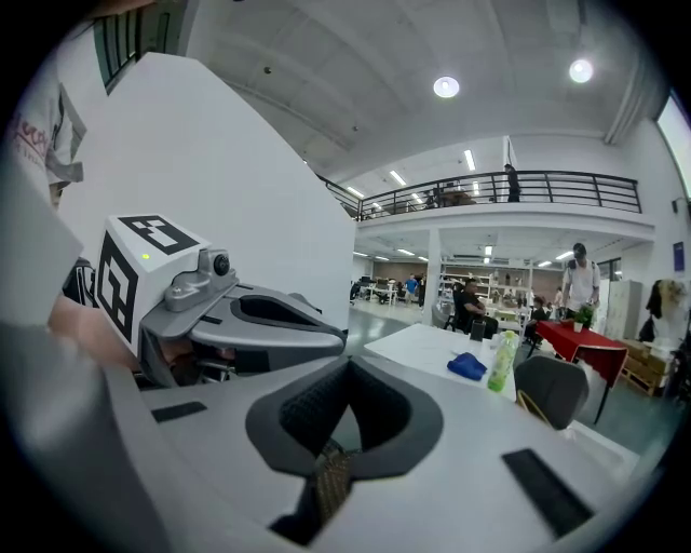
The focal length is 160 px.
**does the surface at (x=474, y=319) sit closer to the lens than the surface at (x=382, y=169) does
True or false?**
True

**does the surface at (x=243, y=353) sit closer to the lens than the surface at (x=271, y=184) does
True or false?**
True

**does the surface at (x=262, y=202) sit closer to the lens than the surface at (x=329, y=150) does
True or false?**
True

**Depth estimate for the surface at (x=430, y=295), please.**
Roughly 3.37 m

